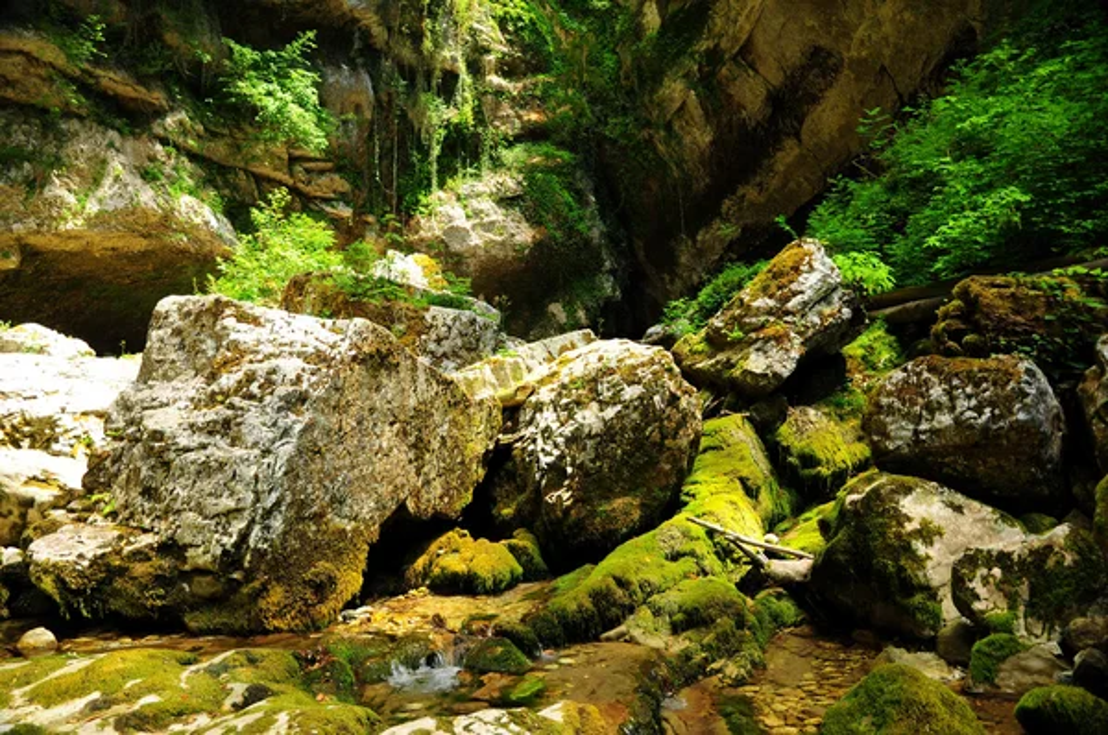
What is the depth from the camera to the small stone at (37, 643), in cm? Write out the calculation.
Edges: (15, 647), (57, 638)
Actual size across the view: about 31.6 cm
Size in the image = sqrt((57 - 15)^2 + (647 - 638)^2) = 43 px
Focal length: about 630 px
Depth = focal length * actual size / size in the image = 630 * 31.6 / 43 = 463.0 cm
